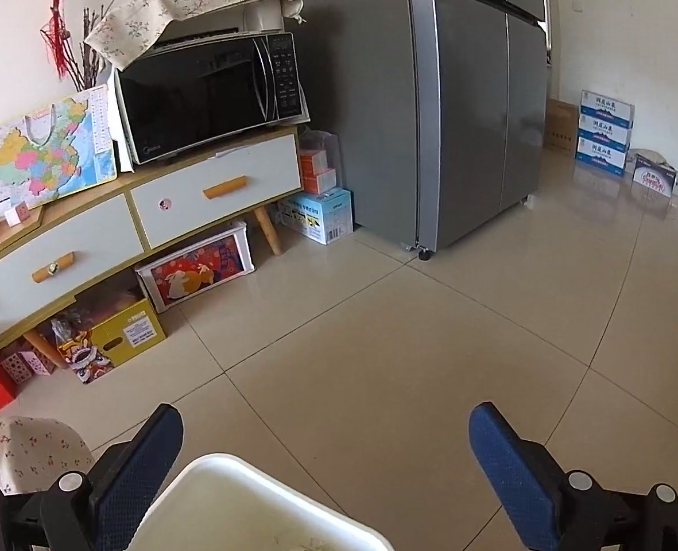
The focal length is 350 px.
Which is at a greater distance from the camera, the spot at (537, 166) or the spot at (232, 473)?
A) the spot at (232, 473)
B) the spot at (537, 166)
B) the spot at (537, 166)
Which is at a greater distance from the camera, the spot at (522, 175) or the spot at (391, 515)?
A) the spot at (522, 175)
B) the spot at (391, 515)
A) the spot at (522, 175)
Which is at a greater distance from the camera, the spot at (185, 449) or the spot at (425, 150)?
A) the spot at (425, 150)
B) the spot at (185, 449)
A) the spot at (425, 150)
